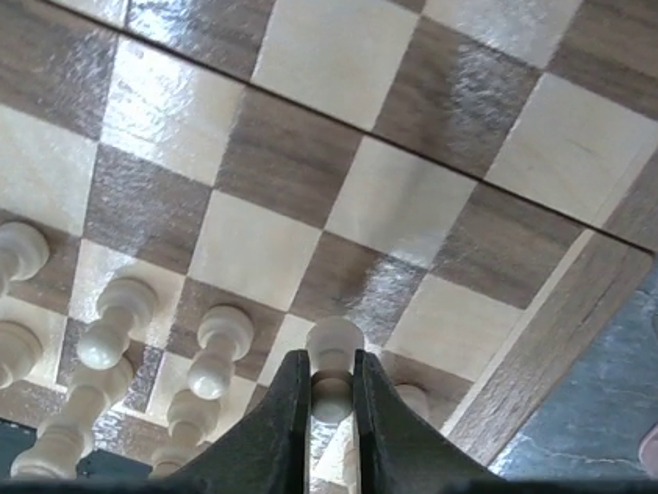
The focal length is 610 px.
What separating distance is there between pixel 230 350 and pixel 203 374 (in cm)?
1.3

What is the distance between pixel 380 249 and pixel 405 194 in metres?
0.017

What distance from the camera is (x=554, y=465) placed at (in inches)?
9.16

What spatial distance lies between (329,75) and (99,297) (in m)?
0.091

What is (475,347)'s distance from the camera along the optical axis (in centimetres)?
17.7

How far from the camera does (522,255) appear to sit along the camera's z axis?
0.531 ft

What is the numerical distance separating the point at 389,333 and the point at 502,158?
0.060m

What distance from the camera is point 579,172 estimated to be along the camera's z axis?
0.492 ft

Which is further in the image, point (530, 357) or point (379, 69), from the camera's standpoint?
point (530, 357)

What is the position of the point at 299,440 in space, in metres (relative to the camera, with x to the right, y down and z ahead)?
(-0.005, 0.030, 0.093)

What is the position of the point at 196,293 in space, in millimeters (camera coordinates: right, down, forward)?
(-38, 13, 177)

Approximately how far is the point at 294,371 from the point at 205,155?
0.061m

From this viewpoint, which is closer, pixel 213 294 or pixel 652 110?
pixel 652 110

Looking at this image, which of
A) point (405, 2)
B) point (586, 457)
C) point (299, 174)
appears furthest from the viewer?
point (586, 457)

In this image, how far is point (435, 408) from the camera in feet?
0.625

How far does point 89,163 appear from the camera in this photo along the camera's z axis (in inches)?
6.30

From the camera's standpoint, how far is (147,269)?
0.573 feet

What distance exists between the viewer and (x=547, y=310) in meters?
0.169

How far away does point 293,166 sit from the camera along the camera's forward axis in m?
0.156

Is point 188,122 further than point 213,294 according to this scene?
No

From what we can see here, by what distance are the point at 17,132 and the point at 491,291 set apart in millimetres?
131

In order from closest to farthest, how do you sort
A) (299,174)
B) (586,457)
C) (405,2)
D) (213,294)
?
1. (405,2)
2. (299,174)
3. (213,294)
4. (586,457)

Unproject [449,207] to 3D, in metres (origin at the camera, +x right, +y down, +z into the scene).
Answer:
(0.031, -0.010, 0.157)
